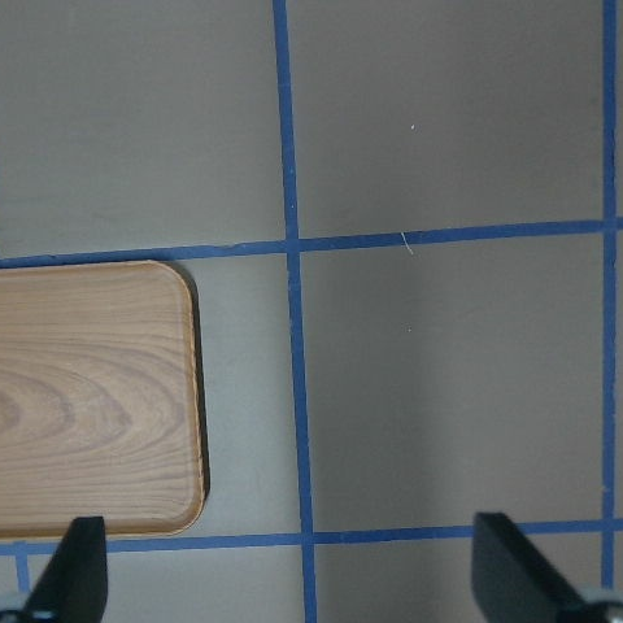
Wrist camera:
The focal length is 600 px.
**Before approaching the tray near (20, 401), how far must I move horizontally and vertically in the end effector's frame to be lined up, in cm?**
Left by 19.6 centimeters; down by 5.3 centimeters

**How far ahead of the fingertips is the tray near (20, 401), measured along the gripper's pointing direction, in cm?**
33.3 centimeters

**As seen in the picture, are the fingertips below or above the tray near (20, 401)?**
Below

